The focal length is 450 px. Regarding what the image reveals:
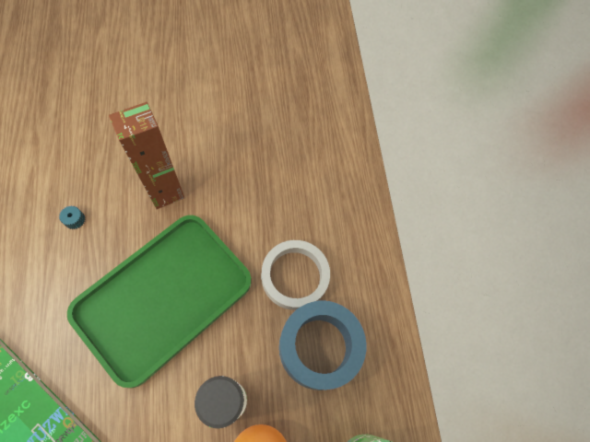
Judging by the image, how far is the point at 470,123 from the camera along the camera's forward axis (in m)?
1.70

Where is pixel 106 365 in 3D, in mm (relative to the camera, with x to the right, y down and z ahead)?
(-250, 191, 599)

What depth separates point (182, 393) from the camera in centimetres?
60.8

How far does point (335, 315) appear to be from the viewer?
613 millimetres

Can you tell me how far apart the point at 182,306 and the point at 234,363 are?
110mm

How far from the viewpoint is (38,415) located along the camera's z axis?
0.57 metres

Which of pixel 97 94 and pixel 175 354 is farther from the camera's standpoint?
pixel 97 94

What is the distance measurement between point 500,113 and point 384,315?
1.36m

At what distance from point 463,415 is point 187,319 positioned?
102.7cm

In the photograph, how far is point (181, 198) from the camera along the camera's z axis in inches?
27.75

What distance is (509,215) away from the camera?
156.8 cm

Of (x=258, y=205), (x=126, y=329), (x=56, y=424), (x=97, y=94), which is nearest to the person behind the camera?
(x=56, y=424)

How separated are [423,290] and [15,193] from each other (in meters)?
1.16

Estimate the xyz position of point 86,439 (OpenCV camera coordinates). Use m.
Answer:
(-0.259, 0.271, 0.560)

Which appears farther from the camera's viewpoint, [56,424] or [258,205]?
[258,205]

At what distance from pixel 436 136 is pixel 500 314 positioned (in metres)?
0.66

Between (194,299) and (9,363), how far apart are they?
245 mm

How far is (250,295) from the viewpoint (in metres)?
0.66

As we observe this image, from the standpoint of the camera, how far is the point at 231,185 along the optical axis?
28.55 inches

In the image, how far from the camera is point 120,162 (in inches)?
28.55

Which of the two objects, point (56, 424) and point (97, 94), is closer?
point (56, 424)

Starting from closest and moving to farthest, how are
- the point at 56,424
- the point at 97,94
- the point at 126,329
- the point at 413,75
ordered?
the point at 56,424 < the point at 126,329 < the point at 97,94 < the point at 413,75

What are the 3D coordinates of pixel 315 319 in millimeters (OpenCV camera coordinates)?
(30, 143, 651)
